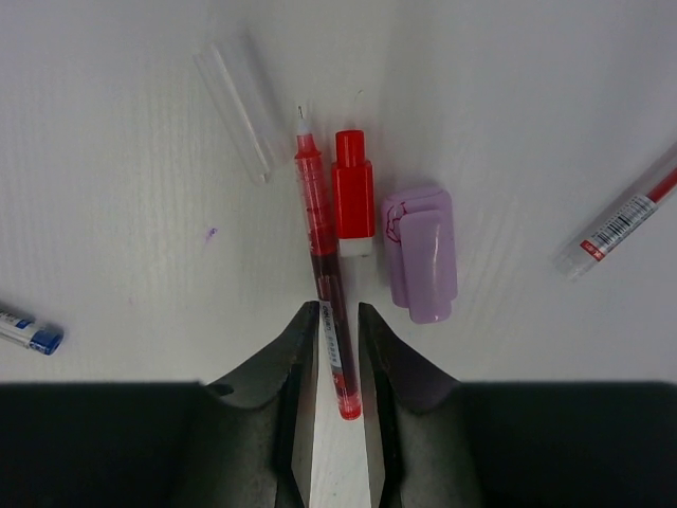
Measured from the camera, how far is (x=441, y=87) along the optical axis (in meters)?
0.128

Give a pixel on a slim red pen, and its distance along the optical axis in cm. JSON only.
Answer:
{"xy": [323, 243], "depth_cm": 14.1}

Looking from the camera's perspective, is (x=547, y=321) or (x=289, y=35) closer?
(x=289, y=35)

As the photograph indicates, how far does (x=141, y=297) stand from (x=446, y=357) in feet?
0.403

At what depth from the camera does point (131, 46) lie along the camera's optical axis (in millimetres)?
123

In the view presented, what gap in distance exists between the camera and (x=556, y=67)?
0.126 metres

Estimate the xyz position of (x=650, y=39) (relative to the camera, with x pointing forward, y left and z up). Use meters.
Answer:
(0.124, -0.093, 0.066)

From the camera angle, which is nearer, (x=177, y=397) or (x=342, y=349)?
(x=177, y=397)

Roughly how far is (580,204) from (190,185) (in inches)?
5.32

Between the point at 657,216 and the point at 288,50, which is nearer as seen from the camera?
the point at 288,50

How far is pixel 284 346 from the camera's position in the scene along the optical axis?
10.0 centimetres

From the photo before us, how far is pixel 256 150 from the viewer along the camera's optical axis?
13.5cm

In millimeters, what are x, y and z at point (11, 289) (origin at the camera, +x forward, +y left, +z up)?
(155, 125, -12)

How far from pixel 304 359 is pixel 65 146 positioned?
4.30 inches

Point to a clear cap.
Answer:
(239, 109)

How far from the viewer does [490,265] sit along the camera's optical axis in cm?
15.3

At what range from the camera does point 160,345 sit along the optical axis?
166 mm

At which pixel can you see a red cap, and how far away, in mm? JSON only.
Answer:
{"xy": [352, 196], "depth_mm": 131}

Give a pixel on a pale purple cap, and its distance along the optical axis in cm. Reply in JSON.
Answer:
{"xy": [421, 252], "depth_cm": 13.4}

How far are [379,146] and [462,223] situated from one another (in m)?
0.041

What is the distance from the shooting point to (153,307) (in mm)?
159
